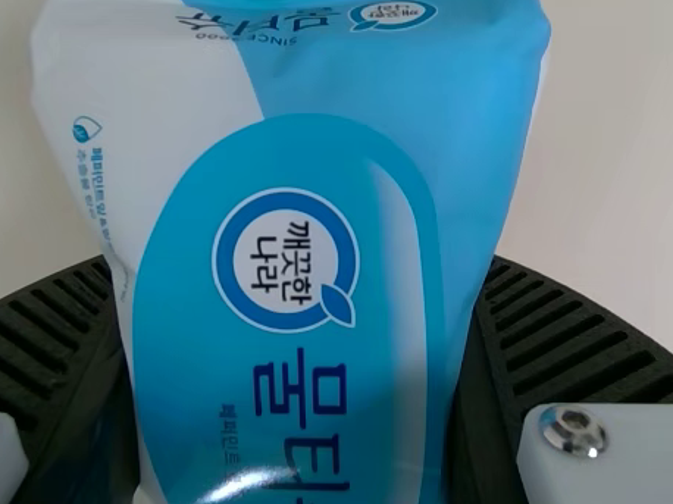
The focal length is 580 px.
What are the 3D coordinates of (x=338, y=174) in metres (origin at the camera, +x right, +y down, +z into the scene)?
(0.000, -0.011, 0.079)

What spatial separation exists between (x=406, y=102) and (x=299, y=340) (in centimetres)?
3.7

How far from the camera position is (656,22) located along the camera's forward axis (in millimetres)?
174

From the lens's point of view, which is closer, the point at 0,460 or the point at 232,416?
the point at 0,460

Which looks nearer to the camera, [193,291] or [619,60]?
[193,291]

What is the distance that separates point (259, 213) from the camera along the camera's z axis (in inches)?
3.17

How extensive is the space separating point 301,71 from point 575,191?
0.127 metres

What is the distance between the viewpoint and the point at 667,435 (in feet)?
0.214

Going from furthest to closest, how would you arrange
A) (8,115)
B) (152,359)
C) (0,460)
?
(8,115)
(152,359)
(0,460)

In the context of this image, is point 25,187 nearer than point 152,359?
No

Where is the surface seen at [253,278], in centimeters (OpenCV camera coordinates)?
(-1.2, 0.4, 8.2)

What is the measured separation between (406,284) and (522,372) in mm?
21

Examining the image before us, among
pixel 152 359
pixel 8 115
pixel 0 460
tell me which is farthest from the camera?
pixel 8 115

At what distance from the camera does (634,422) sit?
67 millimetres

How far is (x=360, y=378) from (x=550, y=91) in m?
0.129

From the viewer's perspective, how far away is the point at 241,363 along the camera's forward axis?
0.277 ft

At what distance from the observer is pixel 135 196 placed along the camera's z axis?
83 millimetres

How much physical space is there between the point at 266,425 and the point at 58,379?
0.030m

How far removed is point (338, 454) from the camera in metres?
0.088

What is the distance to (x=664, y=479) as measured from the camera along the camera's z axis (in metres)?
0.061

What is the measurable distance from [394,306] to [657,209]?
13.6cm

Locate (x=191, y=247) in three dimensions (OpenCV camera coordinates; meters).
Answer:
(-0.021, -0.001, 0.082)

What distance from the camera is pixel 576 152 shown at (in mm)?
177
